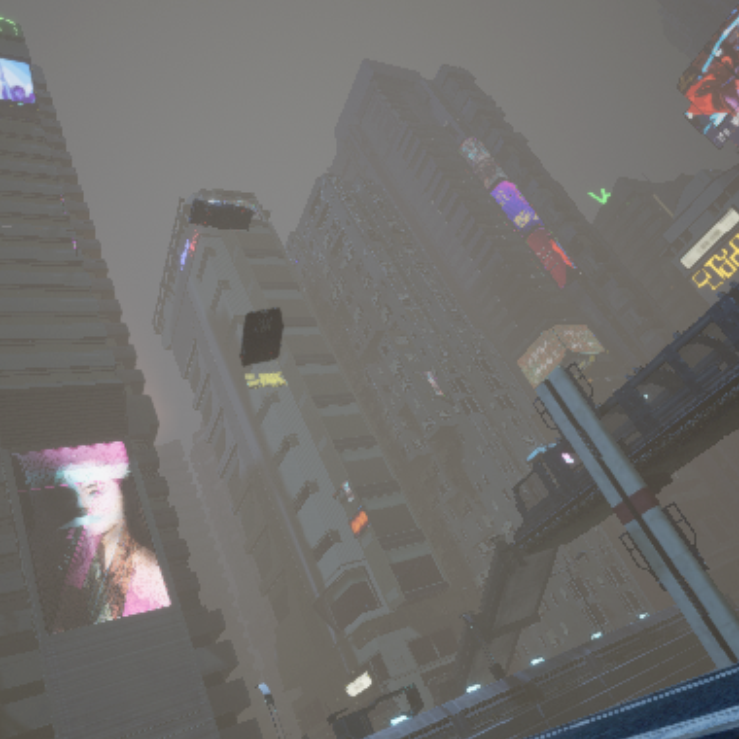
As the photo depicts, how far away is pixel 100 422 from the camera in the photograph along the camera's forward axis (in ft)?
157

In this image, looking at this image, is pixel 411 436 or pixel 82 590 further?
pixel 411 436

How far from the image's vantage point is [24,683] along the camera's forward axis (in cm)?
3650

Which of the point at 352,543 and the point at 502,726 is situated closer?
the point at 502,726

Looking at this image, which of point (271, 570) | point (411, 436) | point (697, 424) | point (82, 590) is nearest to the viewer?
point (697, 424)

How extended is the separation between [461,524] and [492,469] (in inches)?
401

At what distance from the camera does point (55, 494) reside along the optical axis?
190 feet

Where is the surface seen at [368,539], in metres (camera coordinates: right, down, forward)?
(-0.15, 17.26, 60.49)

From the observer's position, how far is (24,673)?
1451 inches

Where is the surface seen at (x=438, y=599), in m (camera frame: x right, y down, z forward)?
(7.07, 23.89, 61.59)

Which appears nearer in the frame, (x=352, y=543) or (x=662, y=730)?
(x=662, y=730)

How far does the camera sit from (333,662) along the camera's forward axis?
2654 inches

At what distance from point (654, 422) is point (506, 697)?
60.2 feet

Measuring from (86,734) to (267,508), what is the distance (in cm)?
3931

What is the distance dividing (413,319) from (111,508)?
43386 millimetres

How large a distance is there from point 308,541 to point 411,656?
16254 millimetres

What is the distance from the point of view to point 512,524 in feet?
224

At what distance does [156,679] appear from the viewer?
37402 millimetres

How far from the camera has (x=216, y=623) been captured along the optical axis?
44595mm

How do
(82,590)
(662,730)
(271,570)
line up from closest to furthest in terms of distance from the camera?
(662,730) → (82,590) → (271,570)

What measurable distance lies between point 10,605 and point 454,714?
101ft

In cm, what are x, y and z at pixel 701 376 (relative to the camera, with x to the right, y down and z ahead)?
(1553, 61, 3077)

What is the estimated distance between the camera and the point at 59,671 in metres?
35.3
